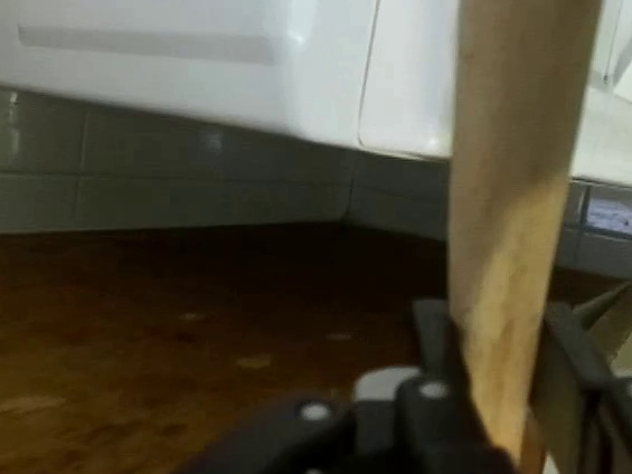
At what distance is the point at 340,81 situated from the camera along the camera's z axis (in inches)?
9.08

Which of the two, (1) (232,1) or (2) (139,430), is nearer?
(2) (139,430)

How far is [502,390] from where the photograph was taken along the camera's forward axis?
0.157 m

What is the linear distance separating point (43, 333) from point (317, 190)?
0.471 metres

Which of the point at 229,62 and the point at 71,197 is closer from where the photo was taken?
the point at 229,62

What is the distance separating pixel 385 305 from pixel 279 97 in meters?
0.184

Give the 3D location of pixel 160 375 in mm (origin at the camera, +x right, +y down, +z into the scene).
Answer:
(-48, 43, 254)

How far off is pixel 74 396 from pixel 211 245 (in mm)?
306

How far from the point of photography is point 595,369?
0.136 meters

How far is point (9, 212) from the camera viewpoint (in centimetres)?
46.7

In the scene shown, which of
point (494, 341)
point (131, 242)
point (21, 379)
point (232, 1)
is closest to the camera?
point (494, 341)

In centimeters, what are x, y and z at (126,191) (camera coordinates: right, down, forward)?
(-12.3, -2.9, 54.0)

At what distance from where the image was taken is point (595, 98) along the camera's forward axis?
0.250 m

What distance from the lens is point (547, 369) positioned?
0.500 feet

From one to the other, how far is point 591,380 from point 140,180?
450 millimetres

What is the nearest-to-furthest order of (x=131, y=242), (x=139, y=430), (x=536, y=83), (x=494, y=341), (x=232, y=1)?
(x=536, y=83) < (x=494, y=341) < (x=139, y=430) < (x=232, y=1) < (x=131, y=242)

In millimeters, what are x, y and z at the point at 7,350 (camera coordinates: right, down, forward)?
(-97, 36, 259)

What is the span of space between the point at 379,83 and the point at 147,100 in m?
0.109

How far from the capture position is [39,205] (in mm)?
484

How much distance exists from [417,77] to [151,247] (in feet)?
0.999

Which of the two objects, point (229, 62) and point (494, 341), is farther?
point (229, 62)

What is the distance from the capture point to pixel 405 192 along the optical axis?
753mm

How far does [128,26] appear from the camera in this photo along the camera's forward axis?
0.307 m
